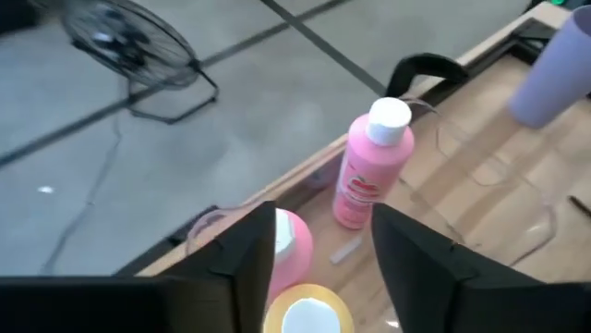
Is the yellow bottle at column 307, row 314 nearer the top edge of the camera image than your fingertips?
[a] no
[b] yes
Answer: [a] no
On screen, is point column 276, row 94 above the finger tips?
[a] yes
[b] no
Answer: [a] yes
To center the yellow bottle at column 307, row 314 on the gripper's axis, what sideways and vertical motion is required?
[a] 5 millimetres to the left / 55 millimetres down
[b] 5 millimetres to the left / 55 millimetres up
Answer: [a] 5 millimetres to the left / 55 millimetres down
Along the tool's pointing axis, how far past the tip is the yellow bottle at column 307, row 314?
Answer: 10 millimetres.
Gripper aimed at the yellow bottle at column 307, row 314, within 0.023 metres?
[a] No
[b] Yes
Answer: [a] No
